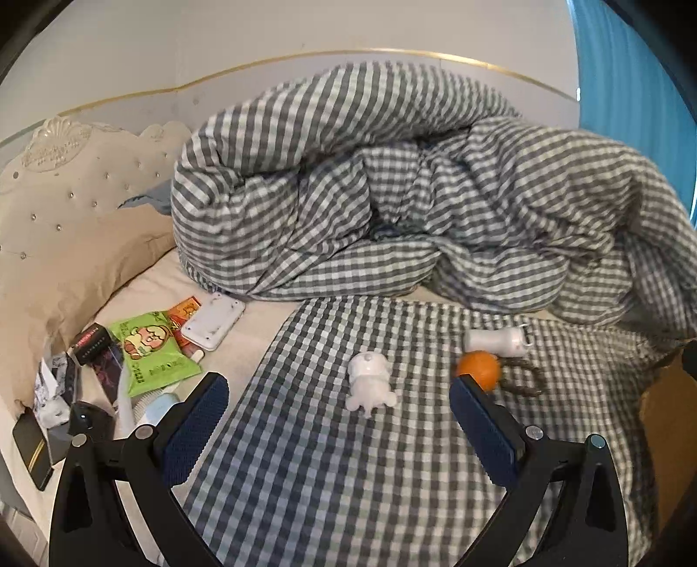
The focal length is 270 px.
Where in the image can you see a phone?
[32,449]

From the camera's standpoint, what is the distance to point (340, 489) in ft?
0.68

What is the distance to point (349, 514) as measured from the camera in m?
0.19

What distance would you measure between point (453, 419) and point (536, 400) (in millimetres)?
132

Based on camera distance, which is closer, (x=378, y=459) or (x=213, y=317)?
(x=378, y=459)

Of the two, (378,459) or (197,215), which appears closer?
(378,459)

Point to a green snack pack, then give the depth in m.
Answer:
(150, 349), 0.288 m

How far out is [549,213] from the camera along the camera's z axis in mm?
287

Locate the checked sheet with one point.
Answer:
(331, 471)

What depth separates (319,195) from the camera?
0.36 m

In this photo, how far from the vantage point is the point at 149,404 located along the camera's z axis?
0.831 feet

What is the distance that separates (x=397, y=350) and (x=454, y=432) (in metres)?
0.14

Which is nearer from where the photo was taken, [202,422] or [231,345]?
[202,422]

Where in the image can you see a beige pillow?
[65, 271]

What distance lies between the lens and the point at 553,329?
0.34 meters

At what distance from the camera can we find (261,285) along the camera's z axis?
0.39m

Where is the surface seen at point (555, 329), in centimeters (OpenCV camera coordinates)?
(36.3, 5.2, 33.9)

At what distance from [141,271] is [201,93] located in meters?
1.15

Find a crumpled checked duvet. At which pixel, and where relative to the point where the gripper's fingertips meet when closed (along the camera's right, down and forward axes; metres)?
(392,196), offset (0.083, -0.191, 0.256)

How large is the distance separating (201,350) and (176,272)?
271 millimetres

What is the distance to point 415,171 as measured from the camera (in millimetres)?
370

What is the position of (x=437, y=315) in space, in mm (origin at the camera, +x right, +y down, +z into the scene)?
(149, 25, 387)
